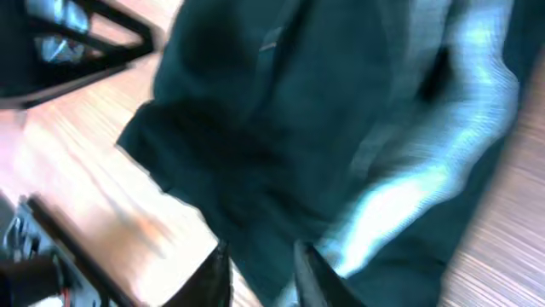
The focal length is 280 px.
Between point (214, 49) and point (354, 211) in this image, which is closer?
point (354, 211)

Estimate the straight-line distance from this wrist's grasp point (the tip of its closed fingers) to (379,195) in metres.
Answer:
0.131

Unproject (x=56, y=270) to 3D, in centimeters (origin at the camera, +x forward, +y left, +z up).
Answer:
(36.1, 28.1, -15.6)

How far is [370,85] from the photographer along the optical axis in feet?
0.664

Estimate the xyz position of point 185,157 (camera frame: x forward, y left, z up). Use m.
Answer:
(0.266, 0.081, -0.005)

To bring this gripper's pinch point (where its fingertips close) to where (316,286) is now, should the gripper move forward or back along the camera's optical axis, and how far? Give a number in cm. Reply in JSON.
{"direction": "back", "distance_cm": 3.1}

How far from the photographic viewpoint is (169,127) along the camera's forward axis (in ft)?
0.886

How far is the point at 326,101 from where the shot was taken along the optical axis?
217 millimetres

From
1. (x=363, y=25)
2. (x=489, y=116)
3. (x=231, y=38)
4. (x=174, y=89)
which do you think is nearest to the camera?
(x=489, y=116)

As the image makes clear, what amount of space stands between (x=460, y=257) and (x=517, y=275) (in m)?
0.031

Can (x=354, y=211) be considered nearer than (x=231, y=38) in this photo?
Yes

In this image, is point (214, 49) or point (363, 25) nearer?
point (363, 25)

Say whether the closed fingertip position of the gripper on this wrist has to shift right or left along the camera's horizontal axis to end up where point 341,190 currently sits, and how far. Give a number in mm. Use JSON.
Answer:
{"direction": "right", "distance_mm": 57}

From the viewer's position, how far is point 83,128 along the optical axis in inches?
14.83

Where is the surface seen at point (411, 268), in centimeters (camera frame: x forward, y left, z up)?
(19.7, -10.2, -8.3)

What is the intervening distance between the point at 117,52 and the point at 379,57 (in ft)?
0.555

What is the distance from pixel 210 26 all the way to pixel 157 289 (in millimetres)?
298

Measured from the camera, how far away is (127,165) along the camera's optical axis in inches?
13.35

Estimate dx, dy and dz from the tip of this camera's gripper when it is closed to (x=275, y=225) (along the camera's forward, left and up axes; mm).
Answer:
(148, -5, -29)

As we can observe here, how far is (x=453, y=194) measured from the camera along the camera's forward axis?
18.4cm

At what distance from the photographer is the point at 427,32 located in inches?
7.11

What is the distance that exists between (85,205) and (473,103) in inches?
17.89

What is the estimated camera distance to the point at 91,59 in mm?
139

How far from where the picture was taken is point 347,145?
21.5cm

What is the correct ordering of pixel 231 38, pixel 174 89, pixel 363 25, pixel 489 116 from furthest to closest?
pixel 174 89 → pixel 231 38 → pixel 363 25 → pixel 489 116

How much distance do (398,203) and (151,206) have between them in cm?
26.5

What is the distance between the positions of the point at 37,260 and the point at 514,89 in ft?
1.732
